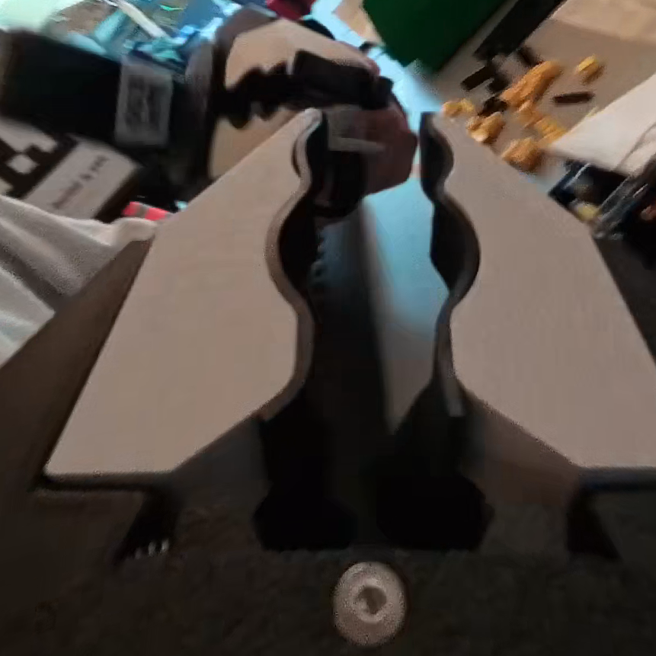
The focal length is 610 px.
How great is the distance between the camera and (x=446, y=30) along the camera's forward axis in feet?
1.74

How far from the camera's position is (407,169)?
313 mm

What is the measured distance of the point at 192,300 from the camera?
0.09 meters

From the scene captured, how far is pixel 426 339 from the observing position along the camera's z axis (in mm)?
332

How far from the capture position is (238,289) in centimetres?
8.8

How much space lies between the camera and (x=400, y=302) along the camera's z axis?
37.3 centimetres

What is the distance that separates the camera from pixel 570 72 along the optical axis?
14.23 inches
